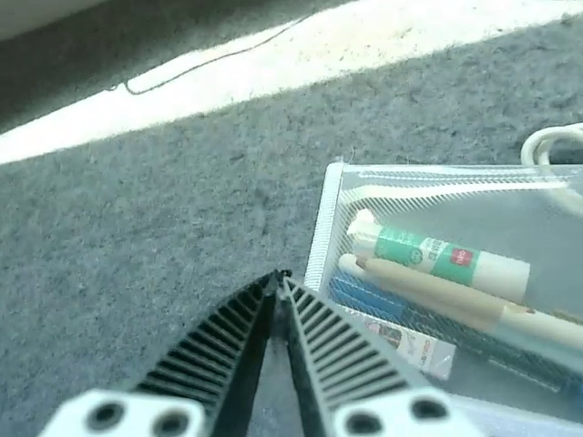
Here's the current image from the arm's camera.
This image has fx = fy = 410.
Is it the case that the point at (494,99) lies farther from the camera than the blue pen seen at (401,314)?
yes
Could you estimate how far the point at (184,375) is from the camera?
0.087 meters
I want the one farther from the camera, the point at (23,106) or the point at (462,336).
the point at (23,106)
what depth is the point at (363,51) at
0.300 meters
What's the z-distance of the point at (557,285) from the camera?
0.194 meters
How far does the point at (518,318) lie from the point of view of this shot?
0.176 meters
